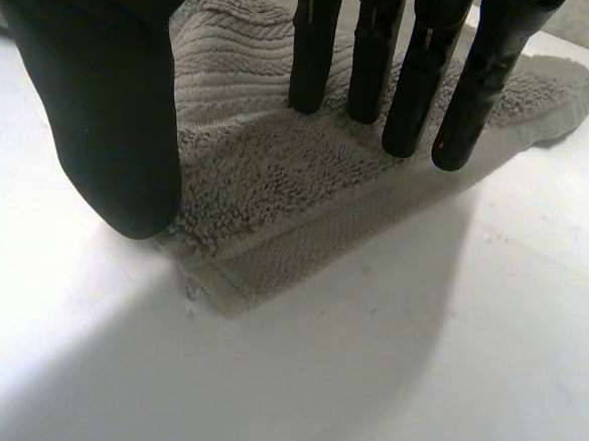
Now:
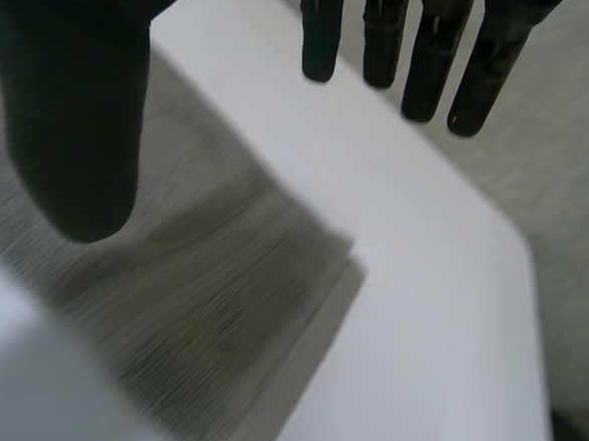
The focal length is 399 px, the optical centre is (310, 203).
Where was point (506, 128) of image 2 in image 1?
out of view
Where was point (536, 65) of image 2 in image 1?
out of view
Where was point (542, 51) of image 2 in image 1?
out of view
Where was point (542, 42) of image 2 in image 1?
out of view
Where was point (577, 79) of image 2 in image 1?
out of view
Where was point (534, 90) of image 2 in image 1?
out of view
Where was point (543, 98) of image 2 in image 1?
out of view
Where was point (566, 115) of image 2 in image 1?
out of view
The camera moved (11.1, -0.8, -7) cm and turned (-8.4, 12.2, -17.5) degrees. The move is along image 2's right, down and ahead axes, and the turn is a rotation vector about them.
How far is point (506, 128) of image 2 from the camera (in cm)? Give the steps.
In image 1: out of view, so can't triangulate
Depth ~ 63.2 cm
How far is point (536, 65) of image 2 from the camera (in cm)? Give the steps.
In image 1: out of view, so can't triangulate
Depth ~ 57.8 cm
